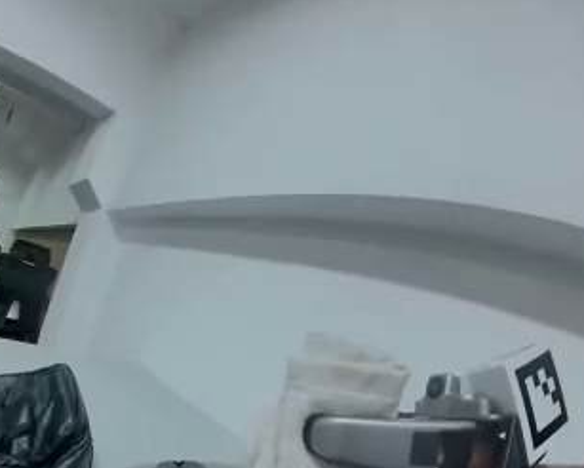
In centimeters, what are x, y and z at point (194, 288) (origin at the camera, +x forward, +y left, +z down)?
(112.8, 38.8, 21.2)

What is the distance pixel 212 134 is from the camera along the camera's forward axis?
4.141 ft

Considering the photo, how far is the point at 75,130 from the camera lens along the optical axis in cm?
318.6

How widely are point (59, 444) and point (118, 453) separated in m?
0.247

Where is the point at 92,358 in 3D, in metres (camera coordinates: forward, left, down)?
(0.848, 0.752, 0.457)

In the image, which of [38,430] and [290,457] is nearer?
[290,457]

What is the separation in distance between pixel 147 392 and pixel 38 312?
1.859 metres

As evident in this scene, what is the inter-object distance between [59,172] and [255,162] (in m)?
3.605

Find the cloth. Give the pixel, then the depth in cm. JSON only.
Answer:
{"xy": [347, 390], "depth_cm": 16.6}

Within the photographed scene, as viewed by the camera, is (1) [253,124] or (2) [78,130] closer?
(1) [253,124]

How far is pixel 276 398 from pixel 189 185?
2.913 feet

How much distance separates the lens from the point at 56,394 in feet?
0.894

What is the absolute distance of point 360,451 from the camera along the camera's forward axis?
0.141m

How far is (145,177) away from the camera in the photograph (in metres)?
1.428

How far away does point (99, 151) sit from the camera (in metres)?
1.549

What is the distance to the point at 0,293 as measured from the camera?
1.472 metres

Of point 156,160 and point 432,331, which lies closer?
point 432,331

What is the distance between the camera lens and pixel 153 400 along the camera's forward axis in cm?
73.0
